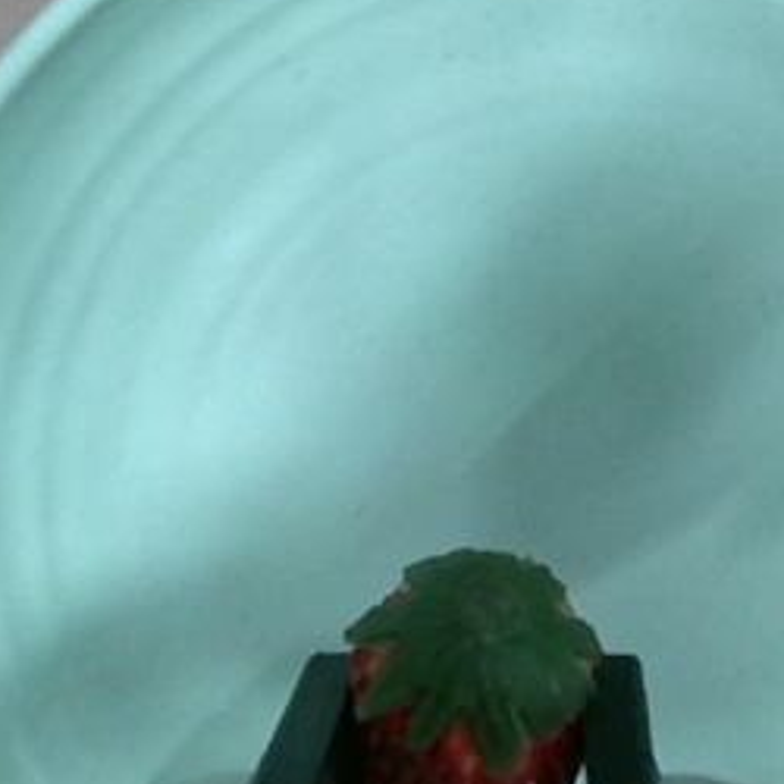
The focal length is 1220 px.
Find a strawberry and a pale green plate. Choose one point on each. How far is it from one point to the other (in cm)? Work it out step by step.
Strawberry: pixel (478, 653), depth ≈ 14.1 cm
Pale green plate: pixel (631, 183), depth ≈ 17.3 cm
Difference across the image ≈ 6.0 cm
Depth difference = 17.3 - 14.1 = 3.2 cm
Total distance = √(difference across the image² + depth difference²) = √(6.0² + 3.2²) = 6.8 cm
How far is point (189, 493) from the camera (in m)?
0.170
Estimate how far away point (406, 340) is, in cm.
17.2
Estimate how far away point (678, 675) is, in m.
0.187
